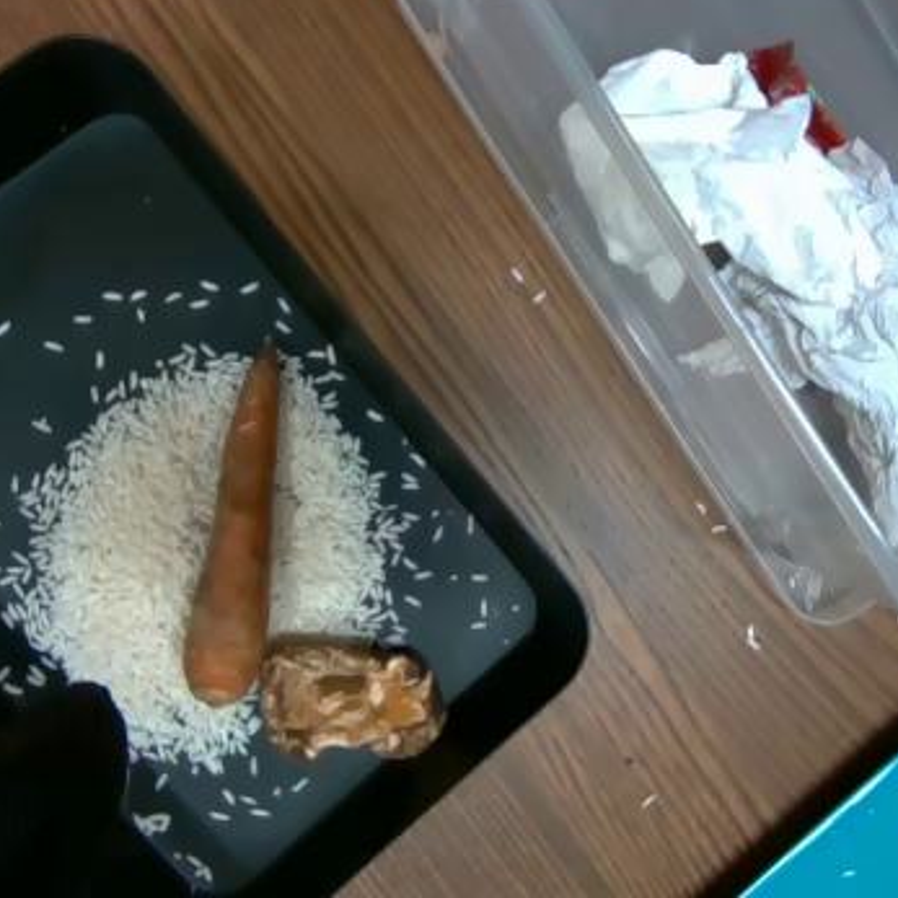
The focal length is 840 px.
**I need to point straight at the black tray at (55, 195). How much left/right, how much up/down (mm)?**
167 to the left / 19 up

